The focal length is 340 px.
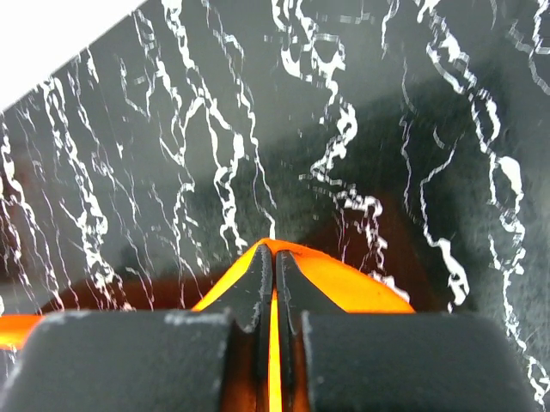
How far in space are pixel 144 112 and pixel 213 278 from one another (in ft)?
0.650

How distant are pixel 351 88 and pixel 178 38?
190 mm

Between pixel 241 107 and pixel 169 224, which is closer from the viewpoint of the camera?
pixel 241 107

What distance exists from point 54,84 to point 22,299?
12.77 inches

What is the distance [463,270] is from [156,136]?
1.060ft

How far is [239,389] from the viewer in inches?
2.00

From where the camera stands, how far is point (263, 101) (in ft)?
1.022

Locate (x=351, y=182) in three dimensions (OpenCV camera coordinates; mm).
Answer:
(62, -23, 287)

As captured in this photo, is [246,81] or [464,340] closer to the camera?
[464,340]

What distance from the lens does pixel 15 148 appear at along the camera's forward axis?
1.549 ft

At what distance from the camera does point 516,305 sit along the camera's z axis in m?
0.247

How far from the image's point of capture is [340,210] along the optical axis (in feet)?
0.963

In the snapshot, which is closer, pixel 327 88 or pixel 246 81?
pixel 327 88

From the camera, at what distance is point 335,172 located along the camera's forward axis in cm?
29.2

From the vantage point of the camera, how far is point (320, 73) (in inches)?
11.32

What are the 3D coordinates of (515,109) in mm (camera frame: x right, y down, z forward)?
(167, -71, 235)

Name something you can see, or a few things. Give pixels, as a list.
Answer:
- cloth (362,287)

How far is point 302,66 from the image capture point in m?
0.293
